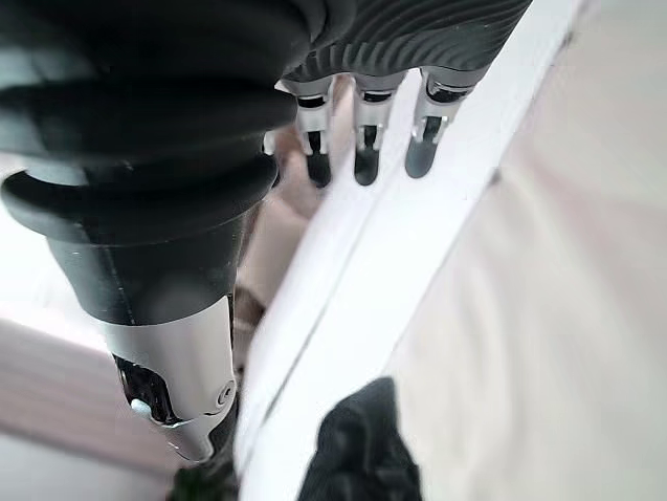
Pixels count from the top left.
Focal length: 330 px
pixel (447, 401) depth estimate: 0.458 meters
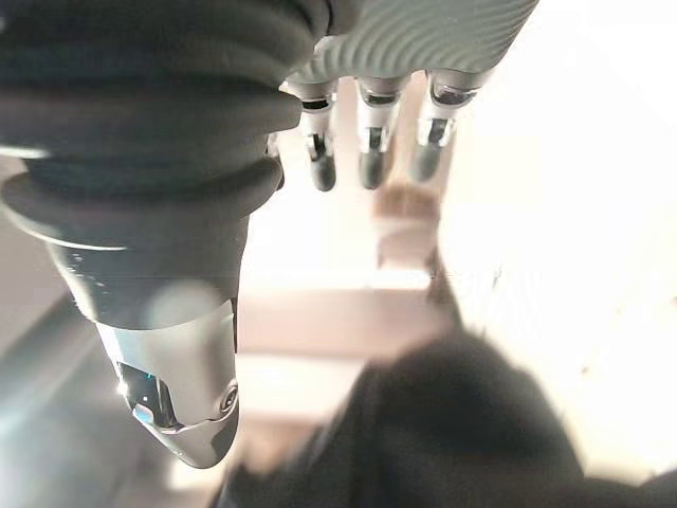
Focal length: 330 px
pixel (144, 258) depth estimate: 0.061 meters
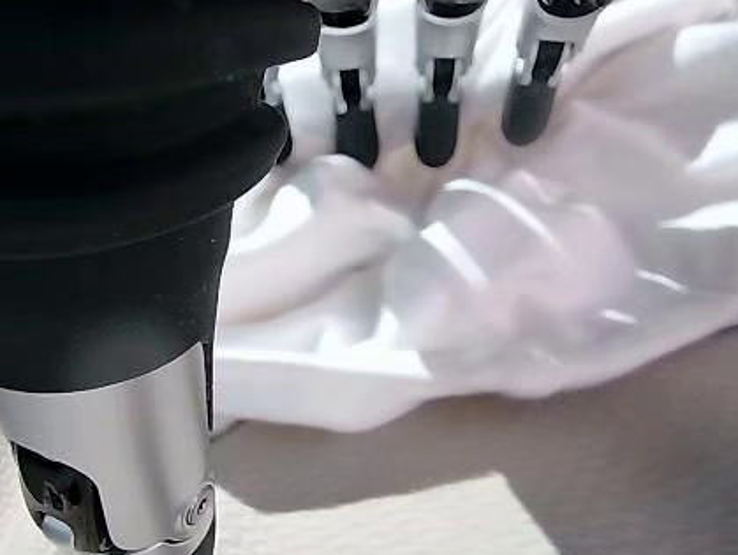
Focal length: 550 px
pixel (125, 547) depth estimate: 0.077 meters
